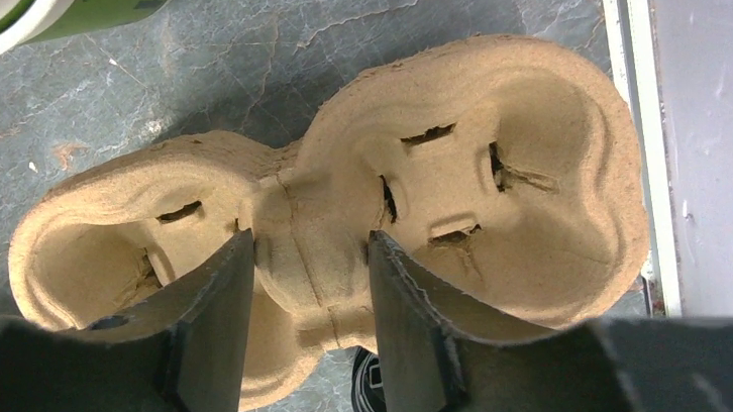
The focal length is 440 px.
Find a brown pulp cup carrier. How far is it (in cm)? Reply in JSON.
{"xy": [467, 152], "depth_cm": 17.1}
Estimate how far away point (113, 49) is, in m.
0.20
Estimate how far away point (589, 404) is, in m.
0.04
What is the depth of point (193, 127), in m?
0.21
